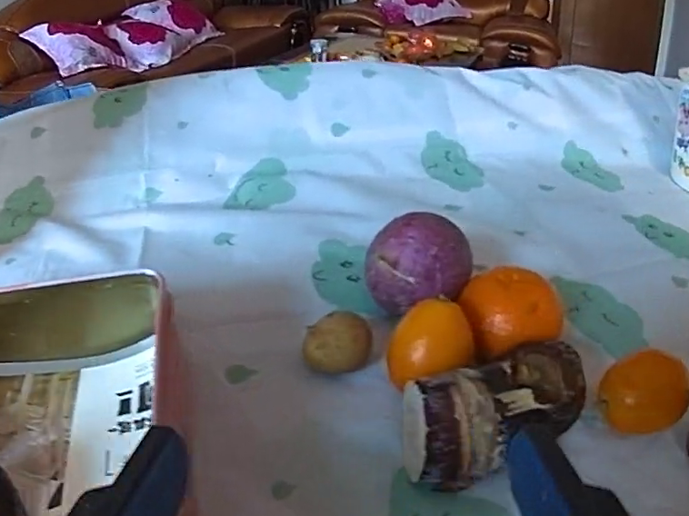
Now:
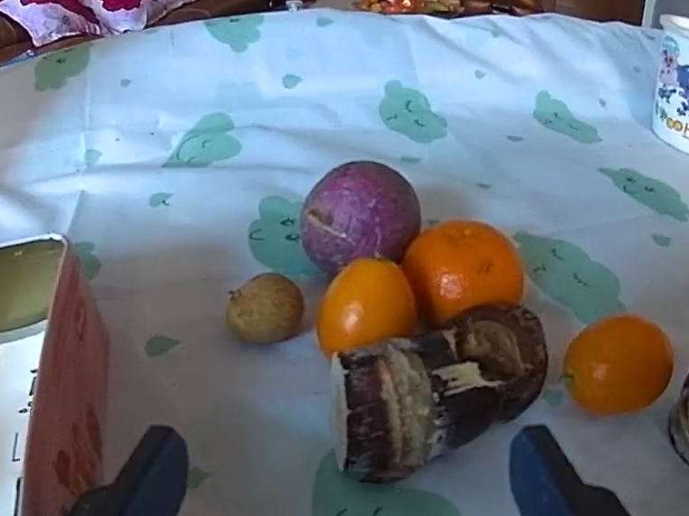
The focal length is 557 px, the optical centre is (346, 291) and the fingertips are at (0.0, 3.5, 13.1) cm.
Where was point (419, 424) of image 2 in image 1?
[485, 440]
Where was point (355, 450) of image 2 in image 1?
[431, 462]
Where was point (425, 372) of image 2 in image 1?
[490, 397]
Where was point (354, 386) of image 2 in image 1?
[431, 408]
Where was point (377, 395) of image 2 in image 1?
[451, 415]
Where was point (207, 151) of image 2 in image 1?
[264, 194]
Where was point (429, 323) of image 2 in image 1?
[482, 357]
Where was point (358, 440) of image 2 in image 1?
[434, 453]
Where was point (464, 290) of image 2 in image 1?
[515, 328]
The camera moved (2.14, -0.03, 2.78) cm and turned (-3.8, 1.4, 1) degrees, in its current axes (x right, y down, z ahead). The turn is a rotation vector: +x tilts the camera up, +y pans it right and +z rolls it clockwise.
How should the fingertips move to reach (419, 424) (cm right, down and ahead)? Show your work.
Same point in image 1: (485, 440)
Lens distortion: too large to triangulate
Depth ≈ 14.9 cm
Right of the camera = (x - centre x) * depth / focal length = (419 - 346) * 14.9 / 557 = 2.0 cm
Down from the camera = (y - centre y) * depth / focal length = (424 - 291) * 14.9 / 557 = 3.6 cm
From the fingertips = (right, down, depth) - fingertips = (2.0, 3.6, 14.9) - (0.0, 3.5, 13.1) = (2.0, 0.1, 1.8) cm
Would closing now pinch that exact spot? no
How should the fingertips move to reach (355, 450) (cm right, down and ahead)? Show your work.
Same point in image 1: (431, 462)
Lens distortion: small
Without the rotation = (431, 462) rotated by (3.8, -1.4, -1) degrees = (418, 420)
Disparity in x = 418 - 355 = 63 px
Pixels from centre = 418 - 346 = 72 px
Depth = (focal length * move right - pixels from centre * move ahead) / disparity = (557 * 2.14 - 72 * 2.78) / 63 = (1191.98 - 200.16) / 63 = 991.82 / 63 = 15.7 cm
Right of the camera = (x - centre x) * depth / focal length = (355 - 346) * 15.7 / 557 = 0.3 cm
Down from the camera = (y - centre y) * depth / focal length = (450 - 291) * 15.7 / 557 = 4.5 cm
From the fingertips = (right, down, depth) - fingertips = (0.3, 4.5, 15.7) - (0.0, 3.5, 13.1) = (0.3, 1.0, 2.6) cm
Would closing now pinch that exact spot? no
